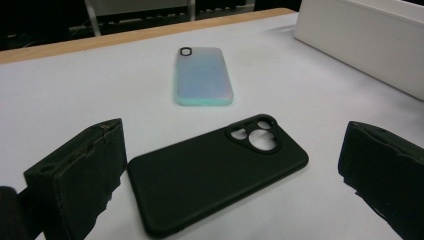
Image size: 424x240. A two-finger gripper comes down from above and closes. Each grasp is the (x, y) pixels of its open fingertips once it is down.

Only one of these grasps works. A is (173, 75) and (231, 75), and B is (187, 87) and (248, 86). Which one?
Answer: A

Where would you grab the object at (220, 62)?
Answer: [[172, 74], [231, 74]]

